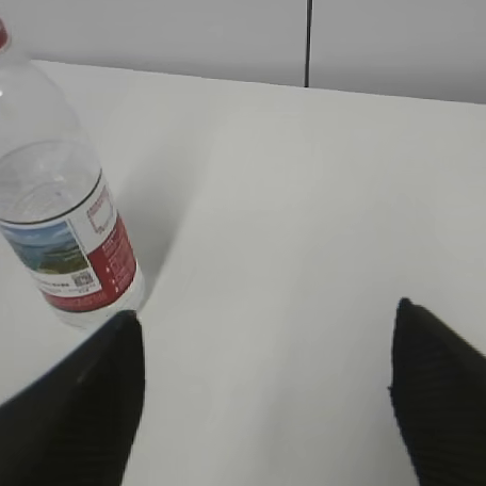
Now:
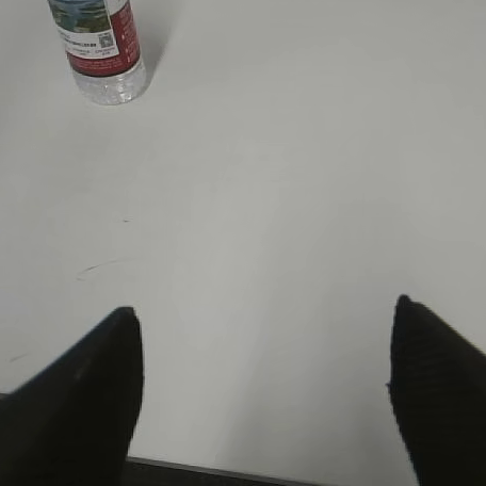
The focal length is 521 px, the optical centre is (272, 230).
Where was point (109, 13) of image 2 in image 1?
[85, 252]
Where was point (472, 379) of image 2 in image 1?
on the gripper
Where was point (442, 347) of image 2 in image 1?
on the gripper
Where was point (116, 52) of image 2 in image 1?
[98, 288]
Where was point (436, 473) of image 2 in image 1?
on the gripper
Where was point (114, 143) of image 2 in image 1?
hidden
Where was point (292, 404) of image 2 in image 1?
out of view
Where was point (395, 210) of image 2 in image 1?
out of view
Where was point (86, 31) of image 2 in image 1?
[54, 273]
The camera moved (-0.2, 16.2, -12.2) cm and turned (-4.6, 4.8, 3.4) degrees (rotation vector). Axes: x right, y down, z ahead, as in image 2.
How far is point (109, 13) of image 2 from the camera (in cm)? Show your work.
Same point in image 1: (85, 252)
Lens distortion: small
Corrected for the turn = (85, 252) rotated by (4.6, -4.8, -3.4) degrees = (35, 223)
Shift in y = 223 - 13 = 210 px
Pixels from centre = 223 - 230 = -7 px
Depth = (focal length · move down - pixels from centre · move ahead) / shift = (521 · 16.2 - (-7) · (-12.2)) / 210 = (8440.2 - 85.4) / 210 = 8354.8 / 210 = 39.8 cm
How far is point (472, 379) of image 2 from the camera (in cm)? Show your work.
Same point in image 1: it moves with the camera, so can't triangulate
Depth ≈ 8.5 cm
